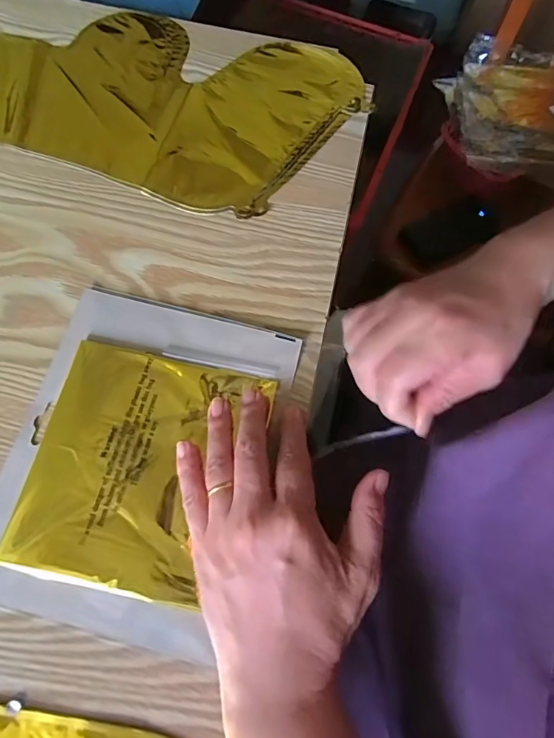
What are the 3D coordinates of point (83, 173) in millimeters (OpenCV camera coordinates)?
(-164, -169, 369)

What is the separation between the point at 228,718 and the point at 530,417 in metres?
0.202

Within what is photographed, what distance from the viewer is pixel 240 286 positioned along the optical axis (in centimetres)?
34.9

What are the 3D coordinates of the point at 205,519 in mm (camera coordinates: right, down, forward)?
(-41, 79, 282)

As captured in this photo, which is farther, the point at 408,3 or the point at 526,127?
the point at 408,3

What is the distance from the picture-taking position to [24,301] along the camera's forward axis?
0.338m

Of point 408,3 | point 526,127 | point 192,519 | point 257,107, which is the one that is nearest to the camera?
point 192,519

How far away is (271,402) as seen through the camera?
31.7 cm

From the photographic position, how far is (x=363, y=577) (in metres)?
0.263

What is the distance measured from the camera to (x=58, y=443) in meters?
0.309

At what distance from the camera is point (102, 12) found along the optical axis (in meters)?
0.418

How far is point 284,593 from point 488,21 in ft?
6.815

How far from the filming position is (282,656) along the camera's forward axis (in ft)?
0.810

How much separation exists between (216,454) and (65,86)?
1.187 ft

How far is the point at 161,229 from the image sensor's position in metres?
0.359

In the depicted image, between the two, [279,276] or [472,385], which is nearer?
[472,385]

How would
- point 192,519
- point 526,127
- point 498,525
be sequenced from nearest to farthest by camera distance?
point 498,525
point 192,519
point 526,127

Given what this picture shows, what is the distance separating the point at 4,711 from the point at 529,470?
29.5cm

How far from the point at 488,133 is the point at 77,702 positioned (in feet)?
2.730

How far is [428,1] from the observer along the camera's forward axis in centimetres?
147.6

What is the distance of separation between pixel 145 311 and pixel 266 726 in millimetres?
238

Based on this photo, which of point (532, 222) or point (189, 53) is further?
point (189, 53)

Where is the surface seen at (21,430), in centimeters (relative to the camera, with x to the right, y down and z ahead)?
(-16.7, 3.5, 31.5)
